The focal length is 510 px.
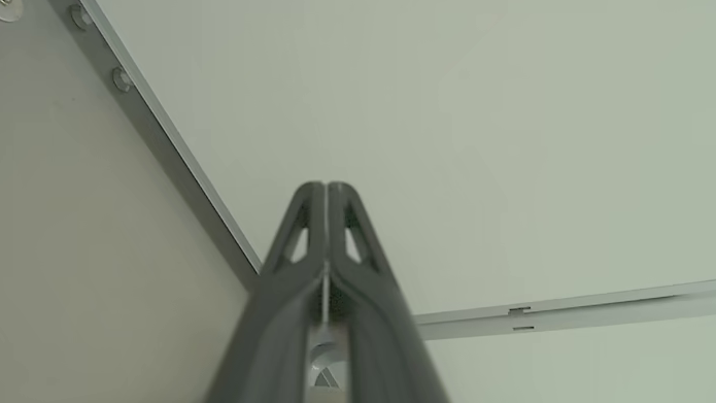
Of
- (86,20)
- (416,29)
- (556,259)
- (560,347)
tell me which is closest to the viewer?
(416,29)

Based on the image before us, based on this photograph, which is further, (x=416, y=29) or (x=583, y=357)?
(x=583, y=357)

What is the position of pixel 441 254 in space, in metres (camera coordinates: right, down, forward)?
(0.132, 0.083, 0.829)

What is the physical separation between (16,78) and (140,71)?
0.151 meters

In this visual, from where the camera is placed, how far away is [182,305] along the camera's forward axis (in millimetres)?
778

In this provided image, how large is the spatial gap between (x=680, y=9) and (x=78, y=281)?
0.752 m

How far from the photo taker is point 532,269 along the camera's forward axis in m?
0.834

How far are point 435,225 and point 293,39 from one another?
1.172 feet

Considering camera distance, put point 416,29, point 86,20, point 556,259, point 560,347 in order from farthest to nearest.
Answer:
point 560,347
point 556,259
point 86,20
point 416,29

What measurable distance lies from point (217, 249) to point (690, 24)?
0.756m

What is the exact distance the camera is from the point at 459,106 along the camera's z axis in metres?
0.649

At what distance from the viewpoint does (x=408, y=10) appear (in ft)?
1.870

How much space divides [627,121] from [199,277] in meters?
0.667

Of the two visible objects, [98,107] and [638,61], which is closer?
[638,61]

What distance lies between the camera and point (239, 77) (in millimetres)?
642

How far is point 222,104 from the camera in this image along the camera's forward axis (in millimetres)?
673

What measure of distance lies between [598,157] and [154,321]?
65.1 centimetres

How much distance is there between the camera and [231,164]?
2.433 feet

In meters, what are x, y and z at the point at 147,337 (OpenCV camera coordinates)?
(-0.296, 0.193, 0.695)

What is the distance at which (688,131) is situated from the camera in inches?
25.44

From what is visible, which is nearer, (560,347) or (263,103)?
(263,103)

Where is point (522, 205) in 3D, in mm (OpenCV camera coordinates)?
(236, 5, 748)

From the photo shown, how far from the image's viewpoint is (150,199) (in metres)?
0.746
